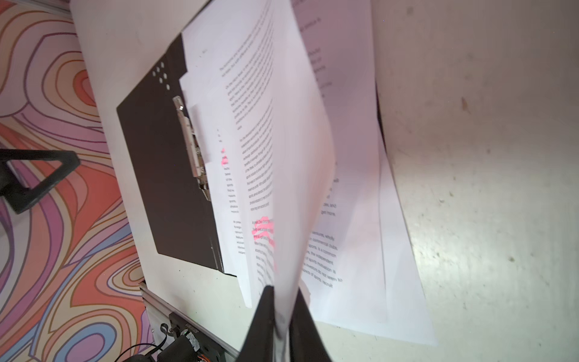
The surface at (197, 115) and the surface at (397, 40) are twenty-three centimetres apart.
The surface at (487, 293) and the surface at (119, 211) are seventy-five centimetres apart.
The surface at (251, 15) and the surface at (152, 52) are twenty-one centimetres apart.
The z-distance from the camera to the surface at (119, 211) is fifty-eight centimetres.
